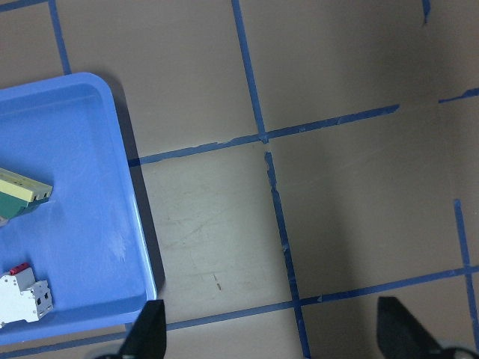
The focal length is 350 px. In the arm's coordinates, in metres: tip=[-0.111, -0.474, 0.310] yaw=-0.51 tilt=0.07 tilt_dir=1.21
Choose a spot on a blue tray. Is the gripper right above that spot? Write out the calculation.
Blue tray: at (82, 241)
Going straight down, the gripper lands at: (255, 213)
Offset right in the picture ≈ -0.240 m
Offset up in the picture ≈ -0.034 m
Picture right, in the arm's axes = (cos(yaw), sin(yaw)) = (cos(-0.51), sin(-0.51)) = (0.873, -0.488)
Picture up, in the arm's axes = (-sin(yaw), cos(yaw)) = (0.488, 0.873)
Move = offset right × picture right + offset up × picture up = -0.240 × (0.873, -0.488) + (-0.034) × (0.488, 0.873) = (-0.226, 0.087) m
Target = tip + move = (-0.111, -0.474) + (-0.226, 0.087) = (-0.337, -0.387) m
Distance to move = √((-0.226)² + 0.087²) = 0.242 m
Lined up (within 0.02 m)? 0.242 ≥ 0.02, so no
